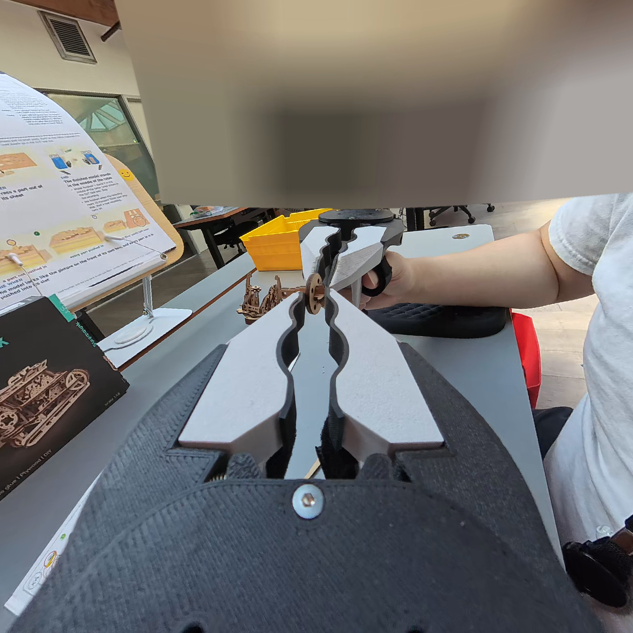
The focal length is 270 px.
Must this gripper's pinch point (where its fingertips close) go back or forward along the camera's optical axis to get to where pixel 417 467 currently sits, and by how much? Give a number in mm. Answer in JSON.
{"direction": "back", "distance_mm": 94}

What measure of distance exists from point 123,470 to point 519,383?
0.32 m

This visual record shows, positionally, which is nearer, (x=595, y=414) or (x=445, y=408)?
(x=445, y=408)

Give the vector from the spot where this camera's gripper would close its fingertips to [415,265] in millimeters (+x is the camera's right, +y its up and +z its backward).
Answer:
(117, 46, -160)

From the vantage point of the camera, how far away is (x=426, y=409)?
72 mm

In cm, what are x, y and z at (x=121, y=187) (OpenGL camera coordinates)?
(-37.7, 24.9, -51.3)

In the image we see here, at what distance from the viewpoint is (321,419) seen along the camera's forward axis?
284mm

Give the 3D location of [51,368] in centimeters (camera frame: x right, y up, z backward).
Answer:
(-32.7, -6.5, -32.8)

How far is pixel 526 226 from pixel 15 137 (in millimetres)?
3164

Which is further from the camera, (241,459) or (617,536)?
(617,536)

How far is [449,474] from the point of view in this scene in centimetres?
5.8

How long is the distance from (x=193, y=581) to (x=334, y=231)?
215 mm

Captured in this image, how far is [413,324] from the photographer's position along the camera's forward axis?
1.176ft

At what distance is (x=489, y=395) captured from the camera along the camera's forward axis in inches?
10.31

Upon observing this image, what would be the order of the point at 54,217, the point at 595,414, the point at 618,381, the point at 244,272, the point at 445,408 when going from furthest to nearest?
the point at 244,272 → the point at 54,217 → the point at 595,414 → the point at 618,381 → the point at 445,408

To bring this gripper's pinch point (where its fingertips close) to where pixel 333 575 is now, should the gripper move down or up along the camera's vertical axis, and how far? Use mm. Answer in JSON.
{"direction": "down", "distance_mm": 55}

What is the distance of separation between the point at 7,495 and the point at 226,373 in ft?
1.39

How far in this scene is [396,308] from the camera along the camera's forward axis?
1.311ft

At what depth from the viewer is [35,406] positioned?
0.32 meters

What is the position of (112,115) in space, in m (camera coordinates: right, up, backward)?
(-2.915, 2.872, -3.803)

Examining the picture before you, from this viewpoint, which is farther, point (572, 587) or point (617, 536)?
point (617, 536)

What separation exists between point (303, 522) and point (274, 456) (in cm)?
23.4

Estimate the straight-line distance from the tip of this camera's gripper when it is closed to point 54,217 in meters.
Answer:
0.52

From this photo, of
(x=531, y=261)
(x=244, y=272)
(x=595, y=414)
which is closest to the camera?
(x=595, y=414)

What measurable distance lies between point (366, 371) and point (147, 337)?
0.59m

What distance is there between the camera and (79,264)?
1.426ft
